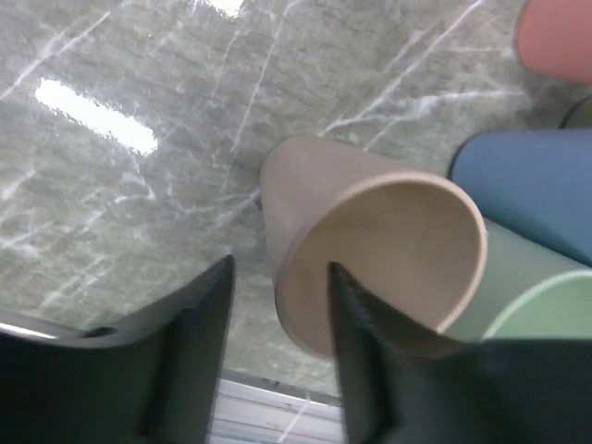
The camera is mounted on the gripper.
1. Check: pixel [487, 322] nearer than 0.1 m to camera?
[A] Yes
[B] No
B
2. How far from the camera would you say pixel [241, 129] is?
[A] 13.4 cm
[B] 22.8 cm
B
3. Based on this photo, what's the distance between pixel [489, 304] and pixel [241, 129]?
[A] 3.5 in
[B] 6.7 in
B
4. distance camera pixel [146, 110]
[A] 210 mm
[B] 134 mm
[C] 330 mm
A
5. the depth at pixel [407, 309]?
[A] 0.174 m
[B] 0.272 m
A
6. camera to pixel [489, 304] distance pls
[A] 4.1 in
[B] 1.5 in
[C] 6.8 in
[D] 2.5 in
C
